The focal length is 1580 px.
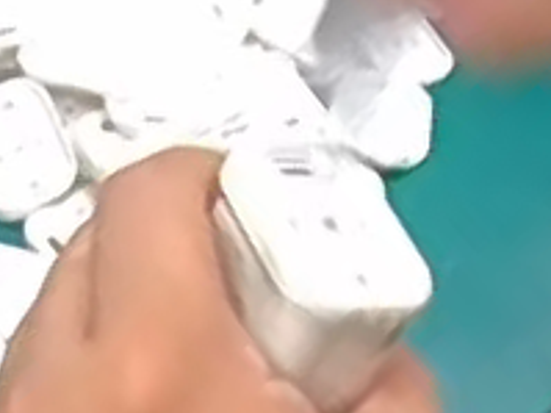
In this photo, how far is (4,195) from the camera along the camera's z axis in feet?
1.552

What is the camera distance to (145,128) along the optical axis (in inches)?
19.21

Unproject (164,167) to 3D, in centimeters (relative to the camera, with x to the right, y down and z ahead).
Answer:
(-1.9, -0.7, 27.9)

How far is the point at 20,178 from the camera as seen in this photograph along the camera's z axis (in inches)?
18.66

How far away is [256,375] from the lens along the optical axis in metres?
0.261

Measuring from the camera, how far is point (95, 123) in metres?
0.483

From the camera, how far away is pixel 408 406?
0.285 m

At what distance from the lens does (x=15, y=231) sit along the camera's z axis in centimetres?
47.1

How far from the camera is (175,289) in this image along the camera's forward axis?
25.7cm

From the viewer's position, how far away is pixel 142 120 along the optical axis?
0.489 meters

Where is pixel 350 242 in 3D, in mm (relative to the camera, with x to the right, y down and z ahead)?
(12, 6, 271)
